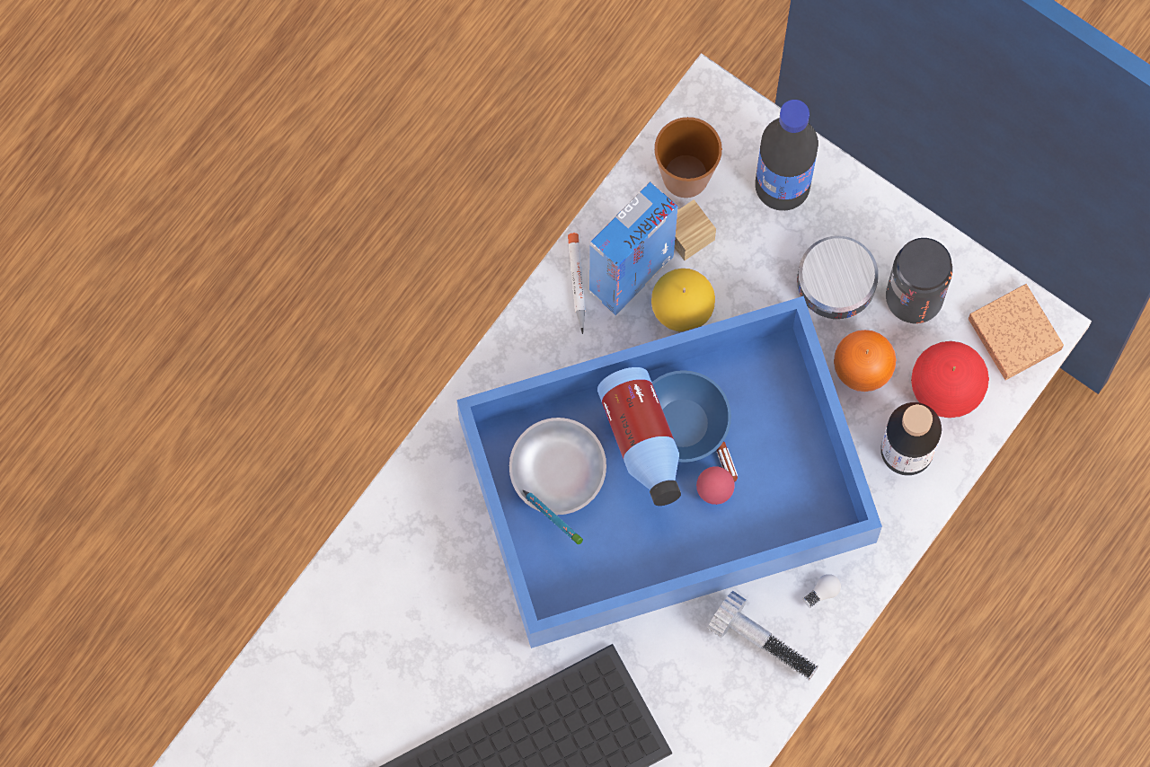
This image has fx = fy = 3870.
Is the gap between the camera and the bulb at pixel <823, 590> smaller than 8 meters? yes
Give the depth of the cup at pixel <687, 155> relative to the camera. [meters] 4.17
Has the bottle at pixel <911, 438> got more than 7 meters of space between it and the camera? no
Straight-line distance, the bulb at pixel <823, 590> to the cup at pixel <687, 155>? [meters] 0.50
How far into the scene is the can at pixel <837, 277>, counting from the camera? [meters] 4.11
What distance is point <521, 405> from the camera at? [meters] 4.09
